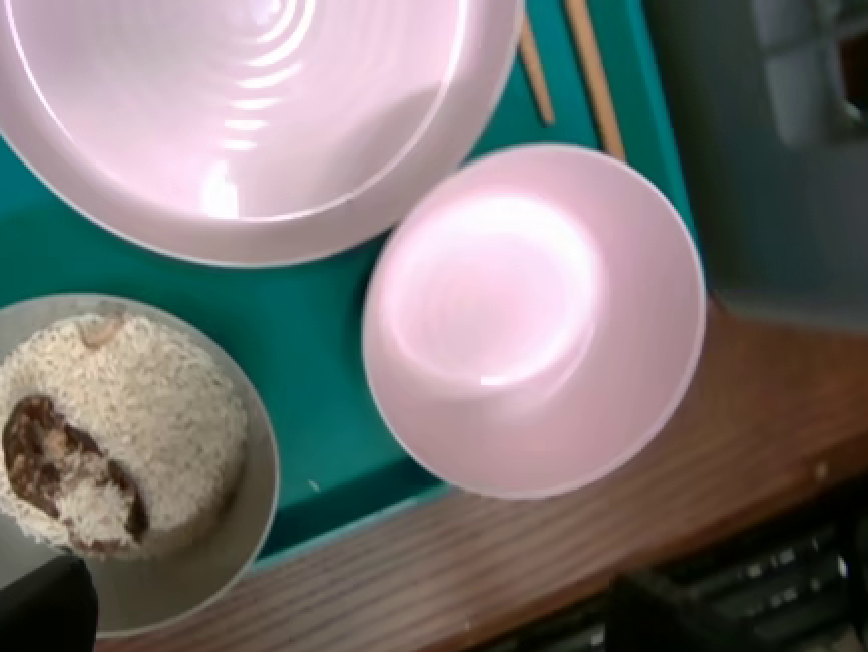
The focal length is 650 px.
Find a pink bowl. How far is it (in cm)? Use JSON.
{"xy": [534, 323], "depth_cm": 26.1}
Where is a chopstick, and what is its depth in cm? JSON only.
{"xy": [596, 77], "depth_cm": 24.4}
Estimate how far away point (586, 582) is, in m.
0.298
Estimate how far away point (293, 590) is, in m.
0.283
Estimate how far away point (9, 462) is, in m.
0.226
